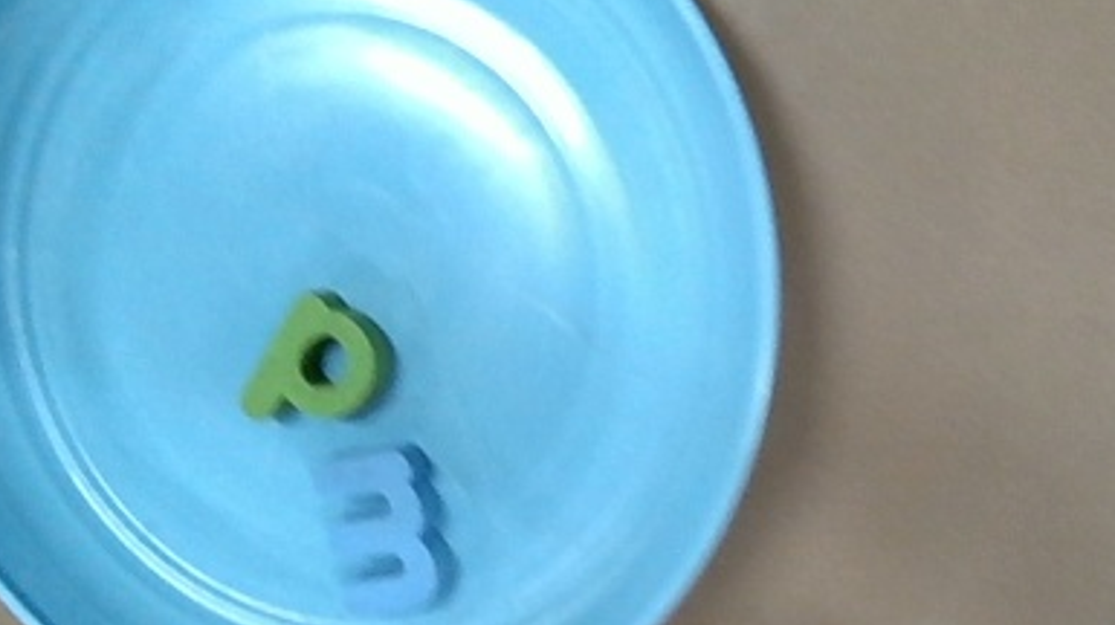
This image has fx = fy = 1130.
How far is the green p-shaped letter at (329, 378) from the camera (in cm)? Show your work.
Real span ≈ 2.4 cm
Endpoints: (273, 344), (370, 402)
Apparent span = √((370 − 273)² + (402 − 344)²) = 113 px
Depth = focal length × real span ÷ apparent span = 1130 × 2.4 ÷ 113 = 24.0 cm
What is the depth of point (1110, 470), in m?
0.225
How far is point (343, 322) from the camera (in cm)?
24.0
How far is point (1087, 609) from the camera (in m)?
0.230
